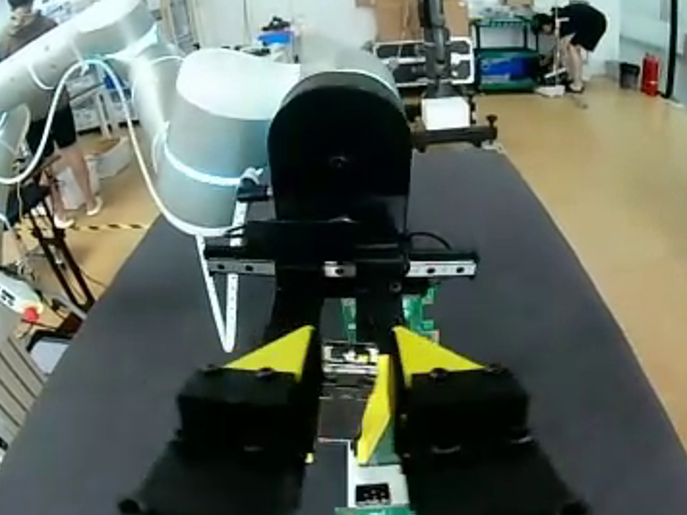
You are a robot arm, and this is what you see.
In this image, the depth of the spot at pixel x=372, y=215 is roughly 0.204 metres.
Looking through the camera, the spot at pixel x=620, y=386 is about 0.322 metres away.
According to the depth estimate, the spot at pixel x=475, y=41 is 3.418 metres from the camera.
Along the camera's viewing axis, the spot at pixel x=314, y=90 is 0.167 metres out.
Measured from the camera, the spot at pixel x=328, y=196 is 0.199 metres away.
